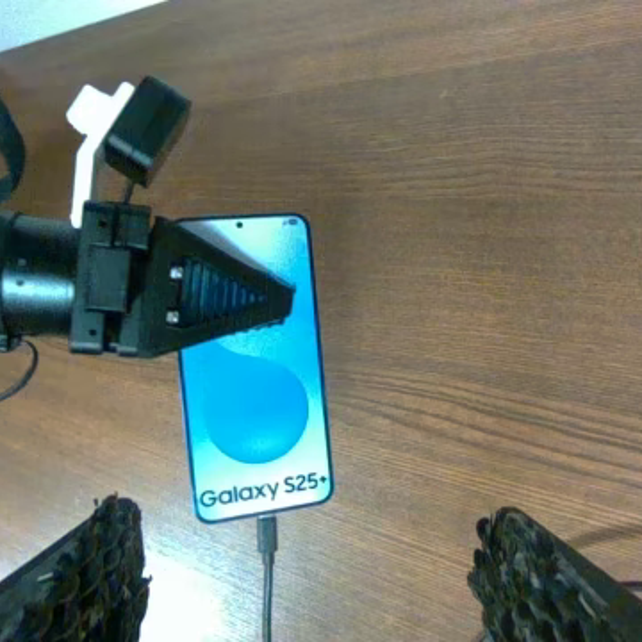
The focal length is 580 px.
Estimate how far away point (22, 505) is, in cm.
56.7
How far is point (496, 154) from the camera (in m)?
0.40
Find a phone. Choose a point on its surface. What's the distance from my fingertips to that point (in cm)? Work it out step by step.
Where the fingertips would meet: at (318, 532), depth ≈ 9.5 cm
Phone: at (255, 407), depth ≈ 30.0 cm
Ahead = object depth − fingertip depth = 30.0 − 9.5 = 20.5 cm
Right of the fingertips ≈ -3.3 cm
Down from the fingertips ≈ 1.1 cm
Straight-line distance = √(ahead² + right² + down²) = √(20.5² + (-3.3)² + 1.1²) = 20.8 cm
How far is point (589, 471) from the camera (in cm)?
31.8
